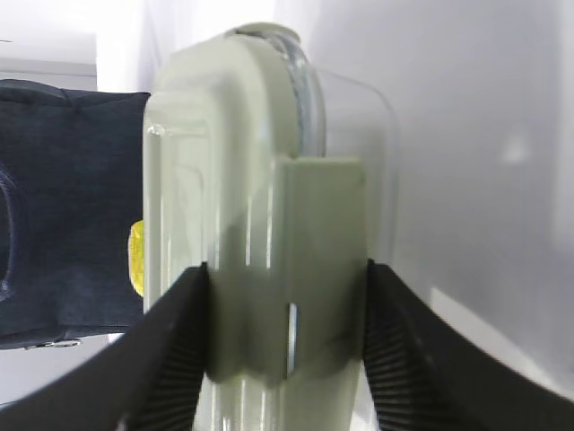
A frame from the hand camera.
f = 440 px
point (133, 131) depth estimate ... 41cm
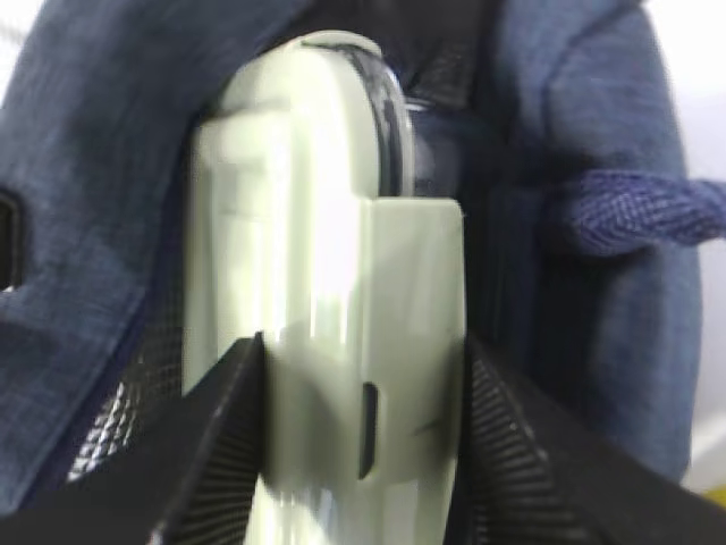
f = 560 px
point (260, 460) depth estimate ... 11cm
